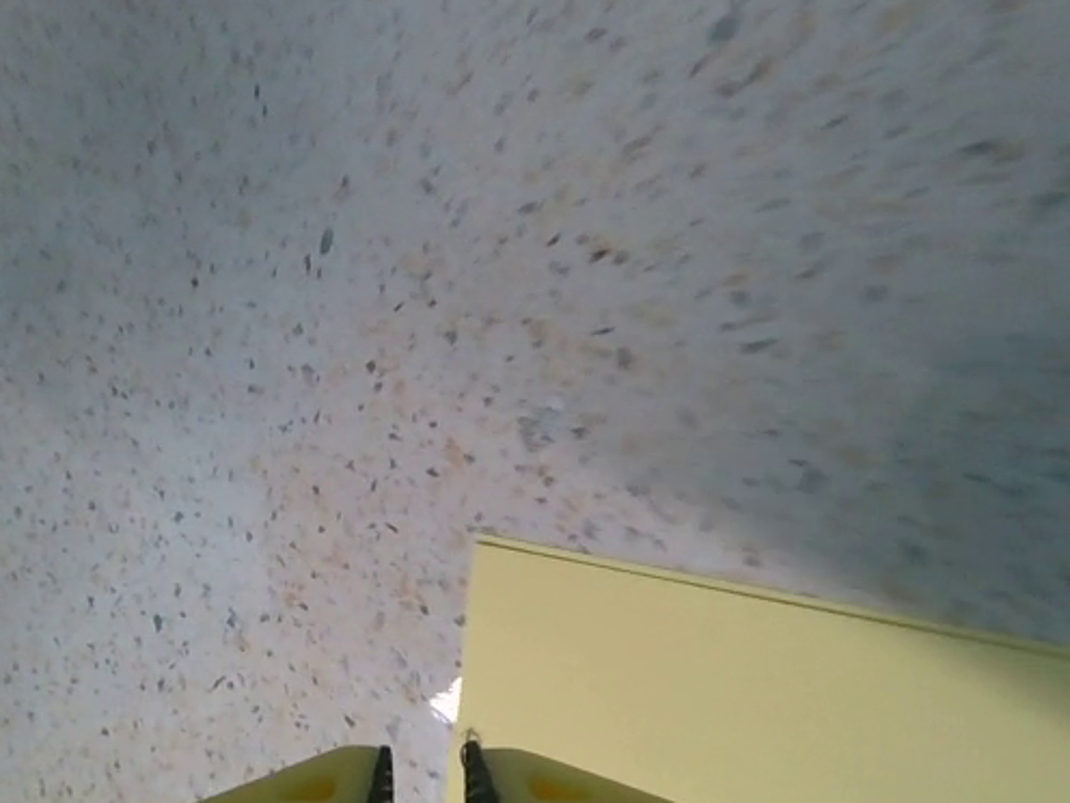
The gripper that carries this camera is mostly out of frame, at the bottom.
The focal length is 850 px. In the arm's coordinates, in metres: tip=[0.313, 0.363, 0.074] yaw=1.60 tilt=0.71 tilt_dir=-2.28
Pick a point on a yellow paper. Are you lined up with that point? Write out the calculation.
Yellow paper: pixel (920, 754)
Going straight down, the gripper lands at: (629, 672)
Gap right in the picture ~ 0.045 m
Gap up in the picture ~ -0.007 m
Picture right, in the arm's axes = (cos(yaw), sin(yaw)) = (cos(1.60), sin(1.60)) = (-0.029, 1.000)
Picture up, in the arm's axes = (-sin(yaw), cos(yaw)) = (-1.000, -0.029)
Move = gap right * picture right + gap up * picture up = 0.045 * (-0.029, 1.000) + (-0.007) * (-1.000, -0.029) = (0.006, 0.045) m
New position = tip + move = (0.313, 0.363) + (0.006, 0.045) = (0.319, 0.408) m
Distance to move = sqrt(0.006**2 + 0.045**2) = 0.045 m
Lined up (within 0.02 m)? 0.045 >= 0.02, so no
